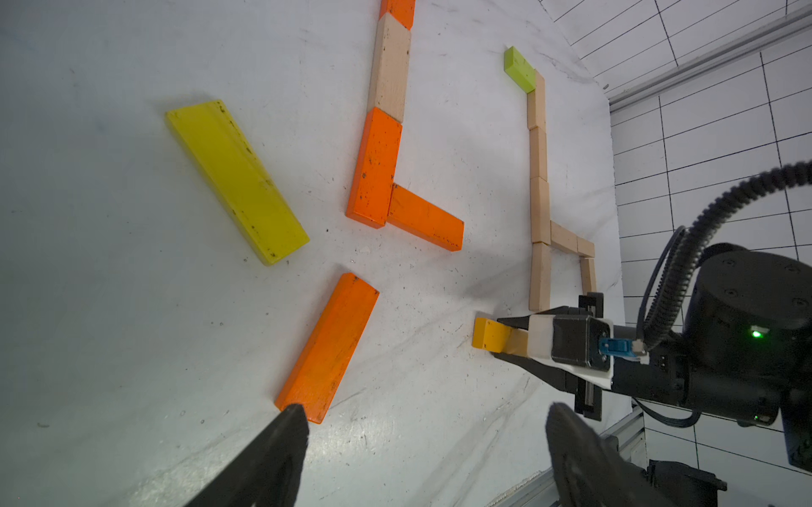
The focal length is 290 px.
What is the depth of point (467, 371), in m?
0.29
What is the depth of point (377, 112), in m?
0.23
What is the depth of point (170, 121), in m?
0.14
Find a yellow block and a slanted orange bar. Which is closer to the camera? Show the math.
Yellow block: at (204, 125), depth ≈ 15.3 cm
Slanted orange bar: at (311, 386), depth ≈ 17.6 cm
Comparison: 15.3 < 17.6
Closer to the camera: yellow block
